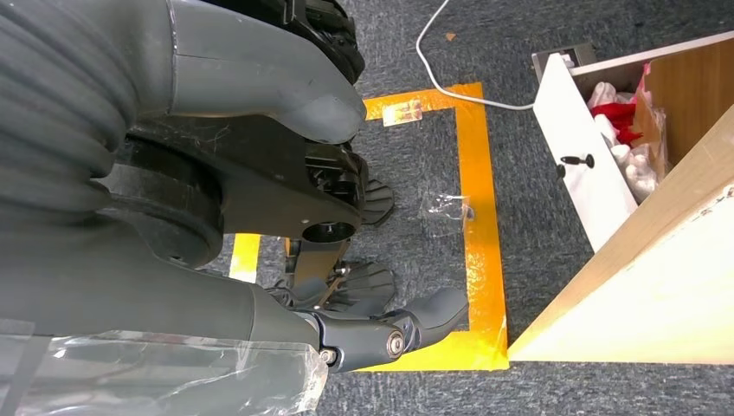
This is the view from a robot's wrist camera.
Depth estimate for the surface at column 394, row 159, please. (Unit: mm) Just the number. 837
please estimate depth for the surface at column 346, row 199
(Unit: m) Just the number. 0.322
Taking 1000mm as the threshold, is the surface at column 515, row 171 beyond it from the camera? no
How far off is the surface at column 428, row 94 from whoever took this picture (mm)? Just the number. 894
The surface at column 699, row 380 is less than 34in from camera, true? yes
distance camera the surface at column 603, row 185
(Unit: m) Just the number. 0.579
